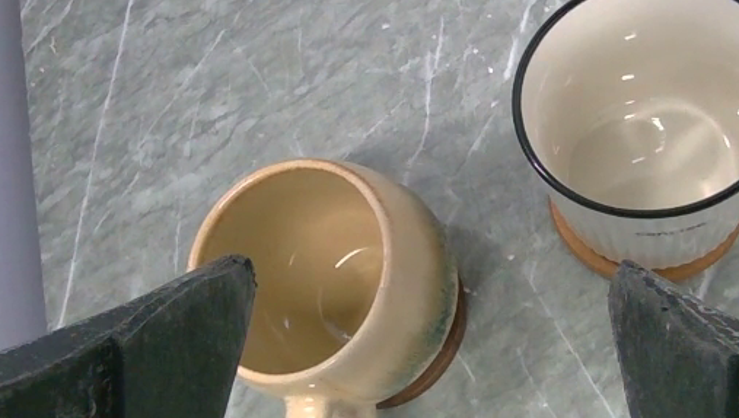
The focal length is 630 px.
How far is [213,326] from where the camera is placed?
5.15 inches

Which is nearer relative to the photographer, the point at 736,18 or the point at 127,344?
the point at 127,344

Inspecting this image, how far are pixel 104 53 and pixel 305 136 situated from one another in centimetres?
18.5

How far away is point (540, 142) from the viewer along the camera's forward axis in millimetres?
220

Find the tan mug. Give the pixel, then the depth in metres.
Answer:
[324,278], 0.311 metres

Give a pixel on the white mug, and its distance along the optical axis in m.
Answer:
(644, 118), 0.270 m

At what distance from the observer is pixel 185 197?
0.394m

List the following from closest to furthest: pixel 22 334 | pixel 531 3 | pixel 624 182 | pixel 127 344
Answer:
pixel 127 344 → pixel 624 182 → pixel 531 3 → pixel 22 334

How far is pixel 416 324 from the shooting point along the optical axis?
0.234 metres

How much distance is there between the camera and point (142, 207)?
1.328 ft

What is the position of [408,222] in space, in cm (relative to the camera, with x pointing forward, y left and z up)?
(24.0, -1.6, -0.5)

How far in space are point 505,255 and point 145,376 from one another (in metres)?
0.223

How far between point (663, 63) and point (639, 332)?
154 millimetres

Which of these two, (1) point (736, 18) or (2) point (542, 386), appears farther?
(2) point (542, 386)

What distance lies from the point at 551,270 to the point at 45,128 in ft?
1.181

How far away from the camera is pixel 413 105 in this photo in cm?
34.9

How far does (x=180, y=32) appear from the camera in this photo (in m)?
0.439

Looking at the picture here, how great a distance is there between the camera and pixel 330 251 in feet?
1.007

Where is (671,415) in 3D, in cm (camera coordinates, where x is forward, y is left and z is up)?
(10.1, -5.1, -3.5)
